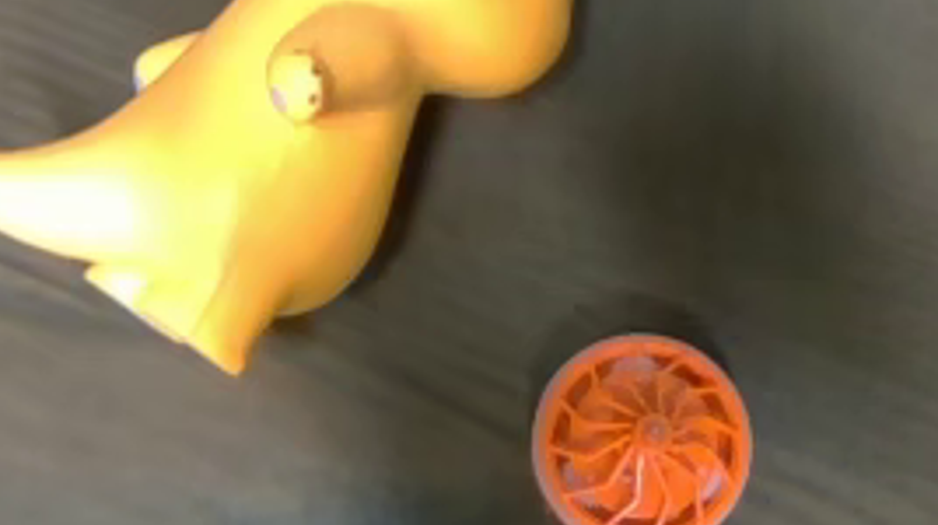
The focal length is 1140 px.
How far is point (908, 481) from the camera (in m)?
0.298
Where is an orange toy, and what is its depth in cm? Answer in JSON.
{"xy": [215, 194], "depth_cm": 22.4}
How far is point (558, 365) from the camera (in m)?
0.289
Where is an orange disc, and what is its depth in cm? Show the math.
Pixel: (642, 446)
Edges: (533, 446), (750, 446)
Apparent span = 750 − 533 = 217 px
Physical span ≈ 5.1 cm
Depth = focal length × physical span / apparent span = 1140 × 5.1 / 217 = 26.8 cm
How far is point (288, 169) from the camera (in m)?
0.228
